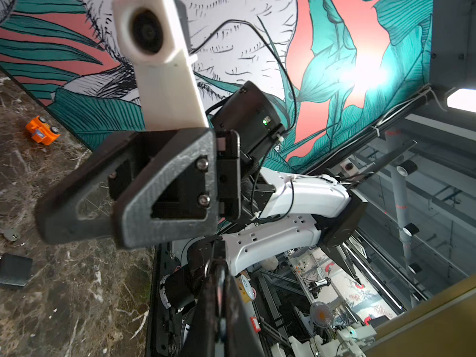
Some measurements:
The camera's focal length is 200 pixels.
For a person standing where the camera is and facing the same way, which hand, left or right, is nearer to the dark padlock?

left

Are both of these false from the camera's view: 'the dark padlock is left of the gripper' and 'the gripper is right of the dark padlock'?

no

